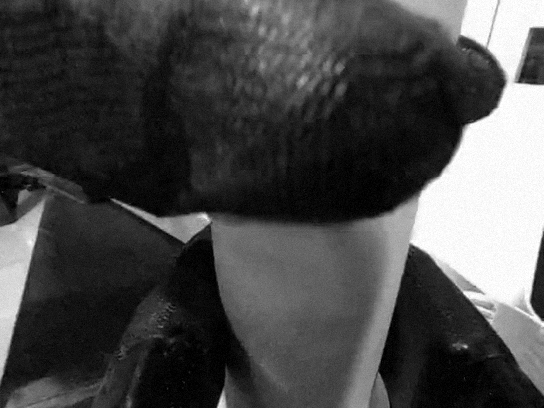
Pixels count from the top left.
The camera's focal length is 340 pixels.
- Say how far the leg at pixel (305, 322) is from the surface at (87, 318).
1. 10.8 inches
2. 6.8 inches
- 2
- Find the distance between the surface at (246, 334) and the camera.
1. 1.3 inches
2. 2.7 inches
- 2
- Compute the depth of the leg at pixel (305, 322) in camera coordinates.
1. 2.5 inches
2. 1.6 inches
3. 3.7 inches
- 1
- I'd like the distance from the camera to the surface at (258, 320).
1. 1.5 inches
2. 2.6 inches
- 2
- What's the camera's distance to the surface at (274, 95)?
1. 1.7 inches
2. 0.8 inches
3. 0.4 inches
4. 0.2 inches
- 1
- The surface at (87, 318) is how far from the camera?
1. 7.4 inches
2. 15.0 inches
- 1
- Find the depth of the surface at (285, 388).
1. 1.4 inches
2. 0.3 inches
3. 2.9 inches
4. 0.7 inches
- 3
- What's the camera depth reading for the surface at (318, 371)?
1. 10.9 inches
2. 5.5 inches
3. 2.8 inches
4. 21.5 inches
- 3
